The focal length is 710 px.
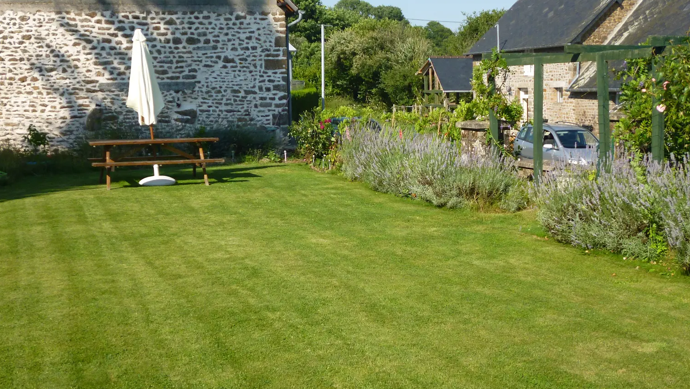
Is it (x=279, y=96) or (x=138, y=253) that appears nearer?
(x=138, y=253)

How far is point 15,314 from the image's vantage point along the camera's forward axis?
16.4 ft

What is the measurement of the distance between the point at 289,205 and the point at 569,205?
386cm

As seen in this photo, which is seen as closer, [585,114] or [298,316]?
[298,316]

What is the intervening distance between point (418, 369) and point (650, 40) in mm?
4726

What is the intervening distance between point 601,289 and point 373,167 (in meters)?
5.48

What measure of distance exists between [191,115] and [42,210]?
23.3 feet

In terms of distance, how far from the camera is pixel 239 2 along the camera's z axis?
1595 centimetres

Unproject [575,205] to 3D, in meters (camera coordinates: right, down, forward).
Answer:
(2.30, 0.11, 6.99)

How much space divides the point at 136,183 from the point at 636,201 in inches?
321

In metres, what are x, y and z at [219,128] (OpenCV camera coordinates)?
(-2.85, -1.48, 16.08)

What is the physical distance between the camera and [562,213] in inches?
279

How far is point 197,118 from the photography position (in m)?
16.1

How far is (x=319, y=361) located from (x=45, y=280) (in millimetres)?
2954

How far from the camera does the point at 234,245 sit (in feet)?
23.5

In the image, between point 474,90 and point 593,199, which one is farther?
point 474,90

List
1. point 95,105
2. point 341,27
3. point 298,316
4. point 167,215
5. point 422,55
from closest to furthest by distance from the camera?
point 298,316 → point 167,215 → point 95,105 → point 422,55 → point 341,27

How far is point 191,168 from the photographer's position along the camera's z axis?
1387 cm

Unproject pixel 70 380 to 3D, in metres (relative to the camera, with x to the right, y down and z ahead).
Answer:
(-1.51, 1.02, 3.89)

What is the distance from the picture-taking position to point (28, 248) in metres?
7.12

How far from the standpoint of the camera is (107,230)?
7.99m

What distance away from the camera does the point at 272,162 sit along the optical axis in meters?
14.9

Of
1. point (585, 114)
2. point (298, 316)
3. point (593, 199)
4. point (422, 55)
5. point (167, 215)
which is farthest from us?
point (422, 55)
